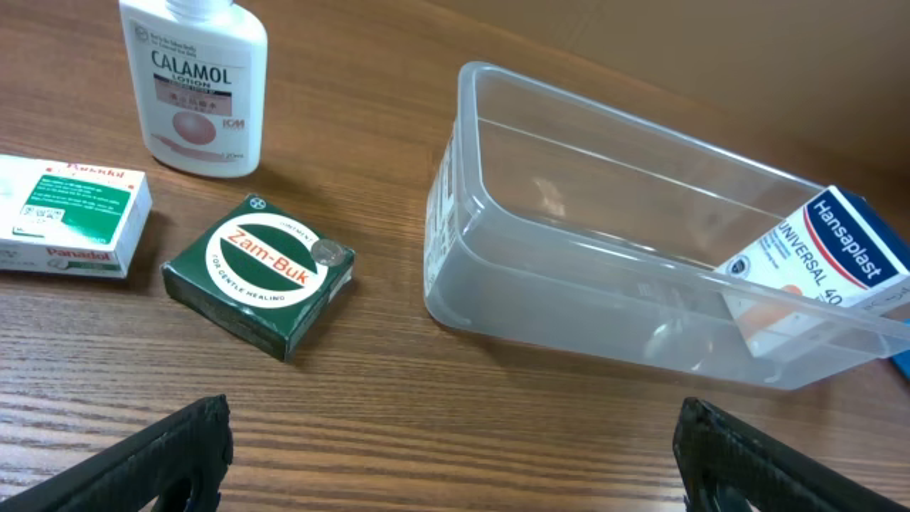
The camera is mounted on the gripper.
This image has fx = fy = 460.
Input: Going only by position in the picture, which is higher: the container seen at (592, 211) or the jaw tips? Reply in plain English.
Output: In the picture, the container seen at (592, 211) appears higher than the jaw tips.
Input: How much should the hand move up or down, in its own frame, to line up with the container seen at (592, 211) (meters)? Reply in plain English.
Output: The gripper's vertical error to the container seen at (592, 211), expressed in its own frame, is 0.054 m down.
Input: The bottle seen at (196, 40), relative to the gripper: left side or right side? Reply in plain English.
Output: Aligning the TCP with the bottle seen at (196, 40) requires a shift to the left.
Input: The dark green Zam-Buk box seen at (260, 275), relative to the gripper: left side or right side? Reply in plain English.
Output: Aligning the TCP with the dark green Zam-Buk box seen at (260, 275) requires a shift to the left.
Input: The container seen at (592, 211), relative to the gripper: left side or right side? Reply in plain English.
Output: Aligning the TCP with the container seen at (592, 211) requires a shift to the right.
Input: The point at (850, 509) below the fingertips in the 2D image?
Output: Yes.
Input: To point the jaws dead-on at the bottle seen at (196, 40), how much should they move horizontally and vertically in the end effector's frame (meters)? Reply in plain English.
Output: Aligning the claw with the bottle seen at (196, 40) in the tool frame takes 0.117 m left and 0.069 m up.
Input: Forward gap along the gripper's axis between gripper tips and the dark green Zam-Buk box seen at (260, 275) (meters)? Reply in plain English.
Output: Ignoring sideways offset, the dark green Zam-Buk box seen at (260, 275) is ahead of the fingertips along the gripper's axis by 0.119 m.
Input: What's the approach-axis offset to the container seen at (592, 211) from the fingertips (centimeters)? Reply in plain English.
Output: Along the gripper's pointing direction, the container seen at (592, 211) lies ahead of the fingertips by 26.9 cm.
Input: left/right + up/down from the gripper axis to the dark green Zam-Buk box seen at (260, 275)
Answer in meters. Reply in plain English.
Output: The sideways and vertical offset from the gripper's axis to the dark green Zam-Buk box seen at (260, 275) is 0.091 m left and 0.031 m down.
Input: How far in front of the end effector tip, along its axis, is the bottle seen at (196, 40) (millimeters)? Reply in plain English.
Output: In the gripper's forward direction, the gap from the tips to the bottle seen at (196, 40) measures 158 mm.
